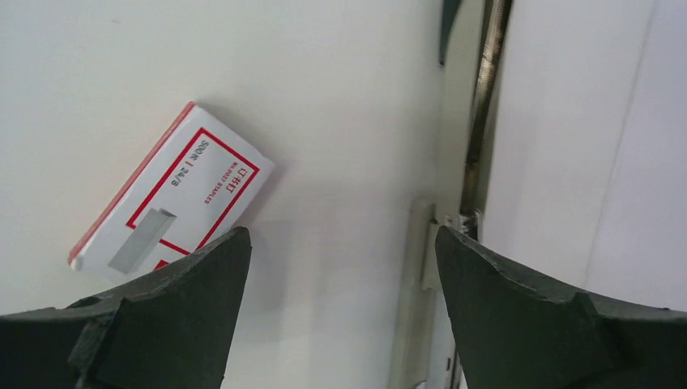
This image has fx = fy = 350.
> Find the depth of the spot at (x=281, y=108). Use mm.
149
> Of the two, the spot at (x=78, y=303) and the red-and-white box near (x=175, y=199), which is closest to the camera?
spot at (x=78, y=303)
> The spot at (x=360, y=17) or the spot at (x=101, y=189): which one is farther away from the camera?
spot at (x=360, y=17)
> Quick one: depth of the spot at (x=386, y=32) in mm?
165
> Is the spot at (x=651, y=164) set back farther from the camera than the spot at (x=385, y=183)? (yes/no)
yes
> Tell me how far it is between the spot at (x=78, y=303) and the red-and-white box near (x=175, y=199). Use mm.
66
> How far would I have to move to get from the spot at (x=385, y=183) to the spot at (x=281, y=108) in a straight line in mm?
68
